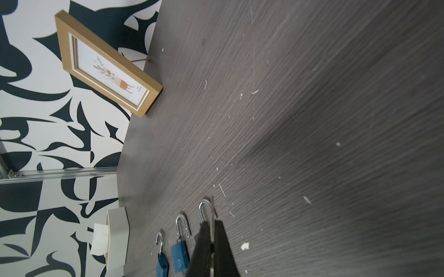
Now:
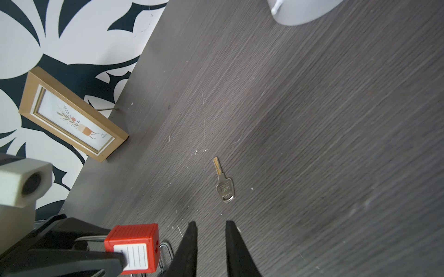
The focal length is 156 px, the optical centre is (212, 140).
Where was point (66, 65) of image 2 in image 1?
[93, 12]
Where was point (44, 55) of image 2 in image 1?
[71, 1]
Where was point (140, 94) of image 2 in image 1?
[170, 35]
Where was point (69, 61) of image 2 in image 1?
[95, 6]
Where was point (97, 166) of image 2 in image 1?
[140, 121]
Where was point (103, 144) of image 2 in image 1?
[140, 98]
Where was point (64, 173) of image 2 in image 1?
[116, 129]
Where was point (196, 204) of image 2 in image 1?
[242, 162]
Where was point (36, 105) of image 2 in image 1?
[74, 59]
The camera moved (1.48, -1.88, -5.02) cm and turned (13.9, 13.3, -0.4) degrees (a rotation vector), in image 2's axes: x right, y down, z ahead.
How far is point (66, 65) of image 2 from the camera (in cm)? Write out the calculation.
Match in image 1: (93, 12)
Lens distortion: small, but non-square pixels can throw off triangulation
Depth ≈ 41.9 cm
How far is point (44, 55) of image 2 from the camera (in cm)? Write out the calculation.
Match in image 1: (71, 1)
Lens distortion: small, but non-square pixels can throw off triangulation
Depth ≈ 38.8 cm
